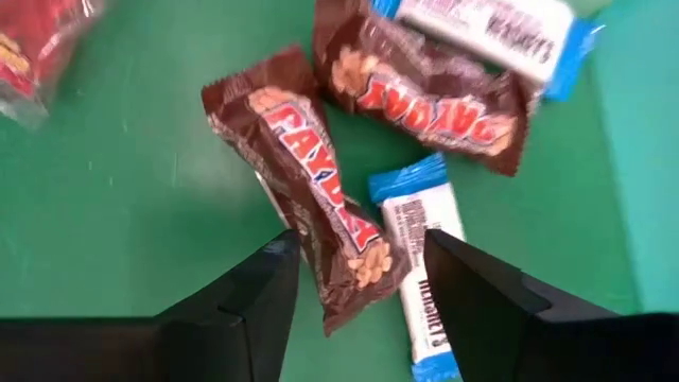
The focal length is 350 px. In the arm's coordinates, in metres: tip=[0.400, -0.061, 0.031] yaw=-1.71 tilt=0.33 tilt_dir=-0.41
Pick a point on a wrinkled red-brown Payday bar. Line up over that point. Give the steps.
Wrinkled red-brown Payday bar: pixel (308, 186)
Going straight down, the gripper lands at: (368, 245)
Gap right in the picture ≈ -0.021 m
Gap up in the picture ≈ 0.019 m
Picture right, in the arm's axes = (cos(yaw), sin(yaw)) = (cos(-1.71), sin(-1.71)) = (-0.139, -0.990)
Picture up, in the arm's axes = (-sin(yaw), cos(yaw)) = (0.990, -0.139)
Move = gap right × picture right + gap up × picture up = -0.021 × (-0.139, -0.990) + 0.019 × (0.990, -0.139) = (0.022, 0.018) m
Goal = tip + move = (0.400, -0.061) + (0.022, 0.018) = (0.422, -0.043) m
Distance to move = √(0.022² + 0.018²) = 0.028 m
Already lined up (within 0.02 m)? 0.028 ≥ 0.02, so no
